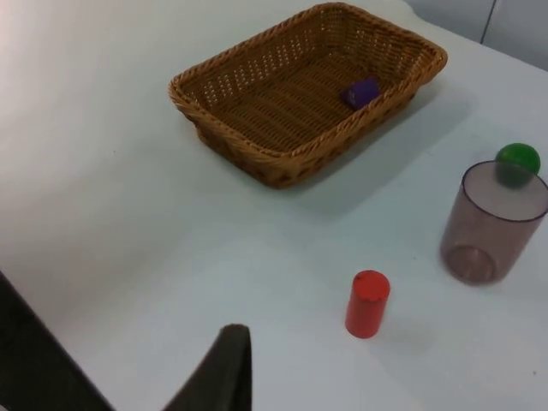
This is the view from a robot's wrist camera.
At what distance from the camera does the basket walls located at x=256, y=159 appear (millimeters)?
508 mm
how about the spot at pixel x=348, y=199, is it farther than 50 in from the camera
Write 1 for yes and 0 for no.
0
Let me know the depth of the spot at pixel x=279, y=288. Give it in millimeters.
474 mm
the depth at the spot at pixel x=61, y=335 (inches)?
17.4 in
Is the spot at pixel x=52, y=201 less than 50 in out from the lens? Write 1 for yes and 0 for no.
1
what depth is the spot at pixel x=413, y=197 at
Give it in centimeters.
55.1 cm
